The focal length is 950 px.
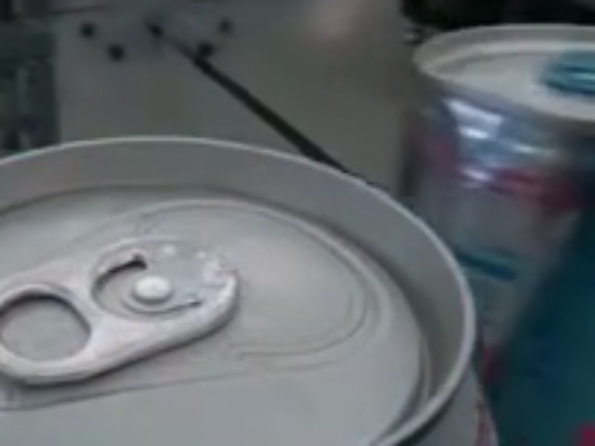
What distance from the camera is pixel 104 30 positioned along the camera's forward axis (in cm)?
415.9

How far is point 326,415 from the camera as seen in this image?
79mm

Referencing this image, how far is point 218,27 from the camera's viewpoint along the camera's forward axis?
14.505 ft

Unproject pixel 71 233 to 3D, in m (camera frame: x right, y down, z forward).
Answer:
(-0.022, 0.001, 0.092)

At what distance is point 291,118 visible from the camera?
11.325ft

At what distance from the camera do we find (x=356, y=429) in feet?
0.258

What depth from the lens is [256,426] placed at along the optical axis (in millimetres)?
77

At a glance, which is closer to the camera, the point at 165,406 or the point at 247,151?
the point at 165,406

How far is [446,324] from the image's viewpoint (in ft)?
0.294

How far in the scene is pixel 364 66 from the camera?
13.232 feet

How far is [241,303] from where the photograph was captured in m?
0.087

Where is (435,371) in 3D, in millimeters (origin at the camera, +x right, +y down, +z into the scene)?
(12, 13, 87)

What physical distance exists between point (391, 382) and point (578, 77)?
94 millimetres

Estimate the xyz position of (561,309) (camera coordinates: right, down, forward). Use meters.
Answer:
(0.037, 0.013, 0.149)

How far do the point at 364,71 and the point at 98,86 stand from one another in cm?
106.0

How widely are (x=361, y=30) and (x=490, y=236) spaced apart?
4385 millimetres
